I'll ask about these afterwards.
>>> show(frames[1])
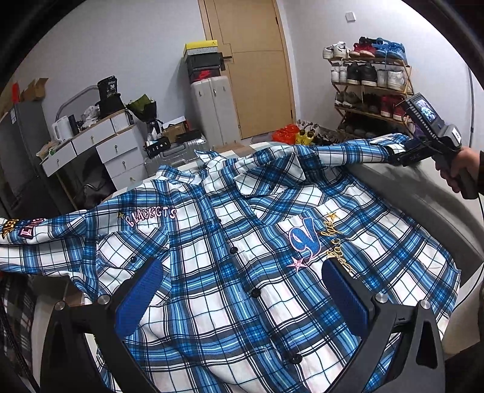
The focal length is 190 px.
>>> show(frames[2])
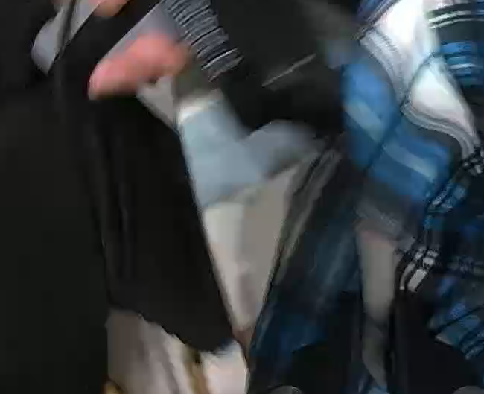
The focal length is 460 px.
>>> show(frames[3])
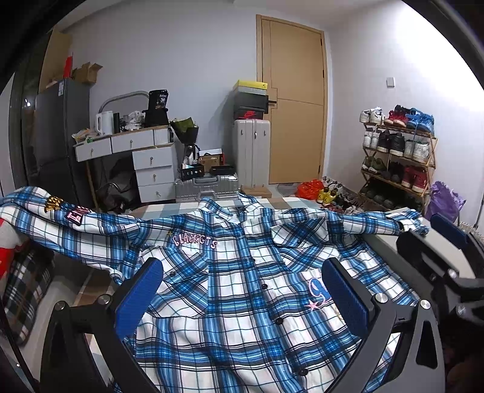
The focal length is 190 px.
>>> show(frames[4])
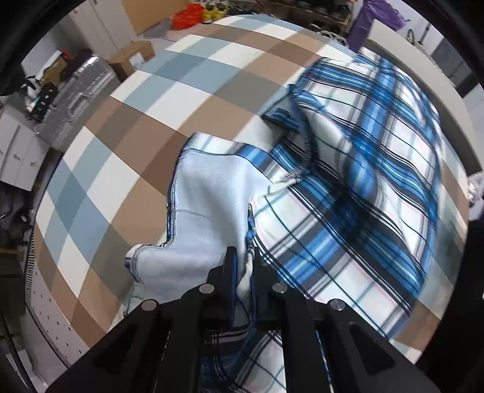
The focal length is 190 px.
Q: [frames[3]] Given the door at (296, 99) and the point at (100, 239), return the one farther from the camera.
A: The door at (296, 99).
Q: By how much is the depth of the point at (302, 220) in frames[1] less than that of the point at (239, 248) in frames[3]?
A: 11.6 cm.
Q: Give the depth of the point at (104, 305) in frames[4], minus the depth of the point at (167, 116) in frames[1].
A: -133.4 cm.
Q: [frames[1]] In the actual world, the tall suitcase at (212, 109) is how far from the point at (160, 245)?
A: 125.3 cm.
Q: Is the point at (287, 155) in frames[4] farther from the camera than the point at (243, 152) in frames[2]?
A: No.
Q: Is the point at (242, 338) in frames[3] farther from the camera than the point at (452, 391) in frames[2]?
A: Yes.
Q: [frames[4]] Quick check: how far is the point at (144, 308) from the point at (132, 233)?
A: 14.1 cm.
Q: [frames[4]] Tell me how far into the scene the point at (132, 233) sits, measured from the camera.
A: 18.1 cm.
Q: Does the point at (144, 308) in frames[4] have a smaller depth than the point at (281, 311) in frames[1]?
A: Yes.
